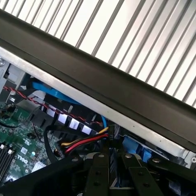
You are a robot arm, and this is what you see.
Q1. Looking at this photo, what's the depth of the case wall seen at x=111, y=94?
A1. 15.7 centimetres

Q2. What is the distance between the camera and the point at x=134, y=102?
A2. 15.3 centimetres

Q3. What's the range from the camera to the point at x=166, y=112?
A3. 14.9 centimetres

Q4. Work out how far the point at x=191, y=40 is from the camera's viewpoint.
A4. 31.3 centimetres

Q5. How far is the point at x=33, y=160 from where the picture was taken?
A5. 33.7 centimetres

Q6. How much greater is the camera distance to the point at x=192, y=38 than to the point at x=14, y=100?
A6. 12.4 centimetres

Q7. what is distance of the point at x=192, y=82 to the camera
A7. 30.9 centimetres

